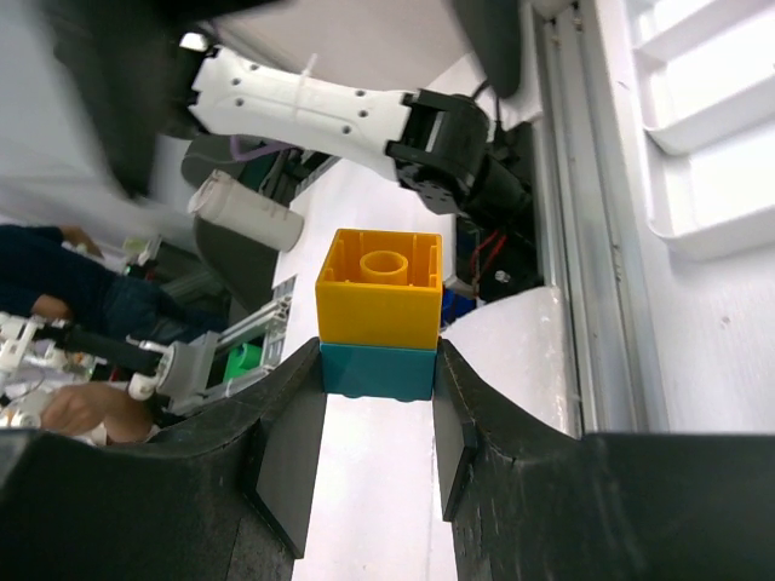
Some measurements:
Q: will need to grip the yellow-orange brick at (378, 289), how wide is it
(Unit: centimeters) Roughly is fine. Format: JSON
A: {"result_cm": 3}
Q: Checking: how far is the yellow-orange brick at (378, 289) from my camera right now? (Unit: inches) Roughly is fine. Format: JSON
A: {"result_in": 5}
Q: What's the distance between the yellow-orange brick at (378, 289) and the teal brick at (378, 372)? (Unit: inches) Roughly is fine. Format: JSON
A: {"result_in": 1}
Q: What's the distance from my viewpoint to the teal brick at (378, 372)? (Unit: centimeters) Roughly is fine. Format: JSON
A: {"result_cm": 13}
